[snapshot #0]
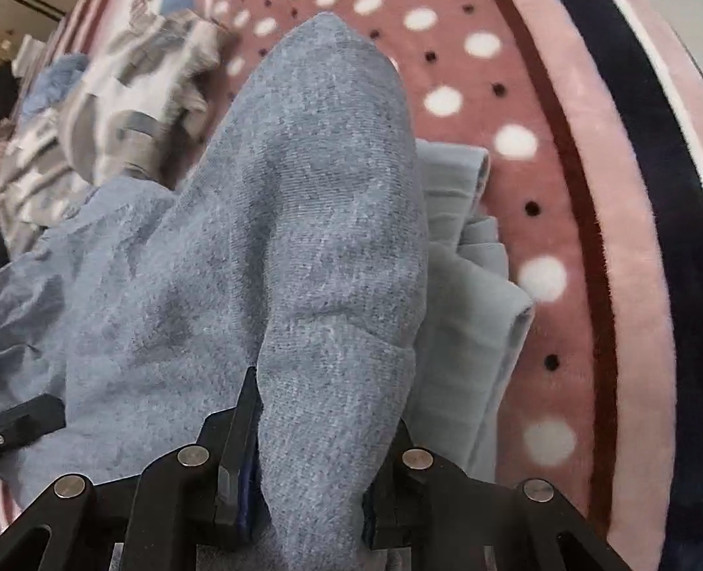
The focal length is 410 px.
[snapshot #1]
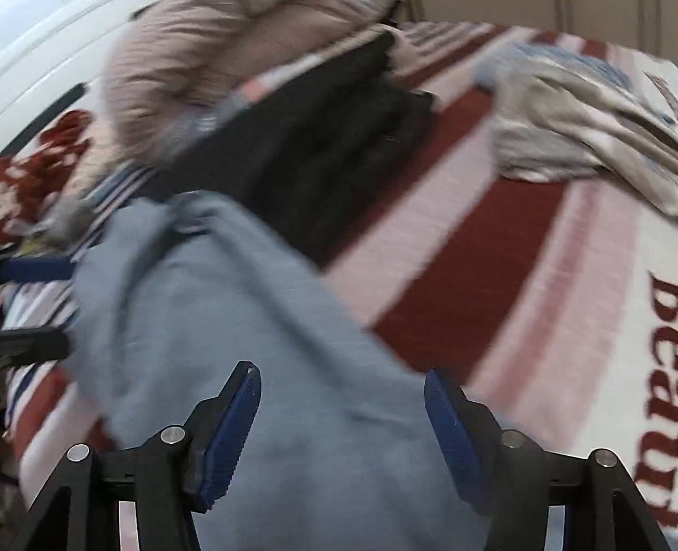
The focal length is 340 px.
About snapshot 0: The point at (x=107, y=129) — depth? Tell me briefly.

Roughly 25.4 centimetres from the viewpoint.

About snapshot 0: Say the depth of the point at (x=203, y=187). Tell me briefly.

Maybe 12.0 centimetres.

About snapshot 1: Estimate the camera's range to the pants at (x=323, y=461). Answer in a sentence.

It's 15.4 centimetres away.

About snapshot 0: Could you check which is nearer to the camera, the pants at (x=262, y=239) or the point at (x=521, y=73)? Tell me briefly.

Looks like the pants at (x=262, y=239).

